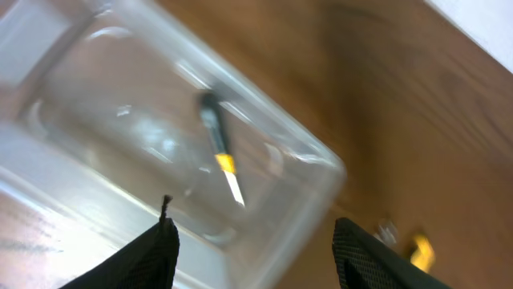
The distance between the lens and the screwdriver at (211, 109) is 13.0 in.
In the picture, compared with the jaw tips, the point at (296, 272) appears lower.
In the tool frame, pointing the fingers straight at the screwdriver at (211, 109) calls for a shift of 2.2 in to the left and 1.1 in down.
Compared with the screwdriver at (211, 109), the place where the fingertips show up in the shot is lower.
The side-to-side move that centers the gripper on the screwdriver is 2.2 in to the left.
